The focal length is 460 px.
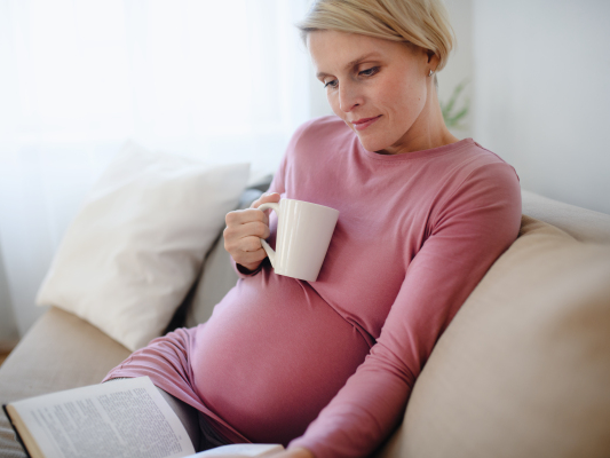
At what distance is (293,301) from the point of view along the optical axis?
851mm

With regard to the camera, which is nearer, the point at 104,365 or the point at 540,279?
the point at 540,279

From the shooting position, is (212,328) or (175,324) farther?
(175,324)

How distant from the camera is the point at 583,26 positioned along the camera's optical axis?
952 mm

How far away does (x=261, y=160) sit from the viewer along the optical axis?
1919 mm

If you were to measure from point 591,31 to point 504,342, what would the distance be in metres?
0.72

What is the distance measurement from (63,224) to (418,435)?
183 cm

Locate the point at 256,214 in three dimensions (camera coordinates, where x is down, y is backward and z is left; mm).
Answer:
(-27, -871, 92)

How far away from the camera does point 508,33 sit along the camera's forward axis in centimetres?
135

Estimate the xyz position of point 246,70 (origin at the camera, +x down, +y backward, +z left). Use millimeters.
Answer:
(-637, -1826, 235)

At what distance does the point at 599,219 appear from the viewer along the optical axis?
772 mm

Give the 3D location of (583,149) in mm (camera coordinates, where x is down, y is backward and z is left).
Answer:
(-170, -995, -594)

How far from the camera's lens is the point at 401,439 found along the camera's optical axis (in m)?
0.62

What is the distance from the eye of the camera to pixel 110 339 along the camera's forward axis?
1.26 meters

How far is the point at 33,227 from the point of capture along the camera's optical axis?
194 centimetres

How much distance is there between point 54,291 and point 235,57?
3.58ft

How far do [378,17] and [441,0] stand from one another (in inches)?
6.3

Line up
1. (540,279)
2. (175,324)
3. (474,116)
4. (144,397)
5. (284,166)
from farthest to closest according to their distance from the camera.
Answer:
(474,116) → (175,324) → (284,166) → (144,397) → (540,279)

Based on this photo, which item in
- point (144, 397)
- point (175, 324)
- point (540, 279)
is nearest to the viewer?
point (540, 279)

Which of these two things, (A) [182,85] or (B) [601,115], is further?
(A) [182,85]

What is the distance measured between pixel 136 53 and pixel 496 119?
135 centimetres

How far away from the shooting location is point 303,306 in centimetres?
84

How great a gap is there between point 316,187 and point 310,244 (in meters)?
0.22
